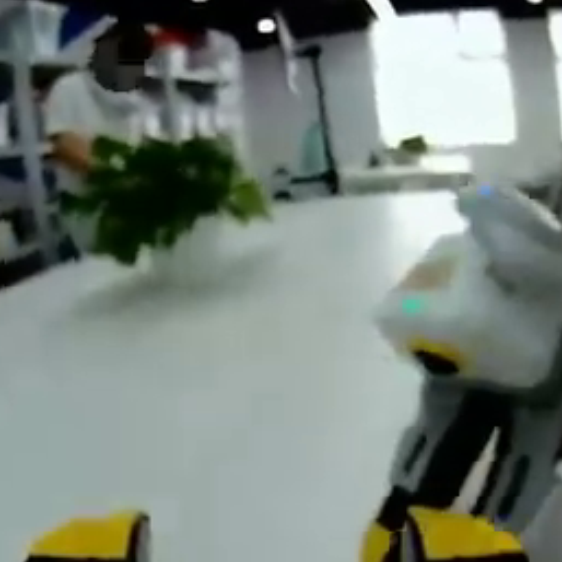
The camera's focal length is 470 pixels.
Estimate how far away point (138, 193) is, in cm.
73.1
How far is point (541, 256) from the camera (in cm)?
14.1
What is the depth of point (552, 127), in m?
4.154
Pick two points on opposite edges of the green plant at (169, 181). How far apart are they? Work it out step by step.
Physical size ≈ 28.9 cm
Opposite edges: (77, 213), (235, 159)
Apparent size = √((235 − 77)² + (213 − 159)²) = 167 px
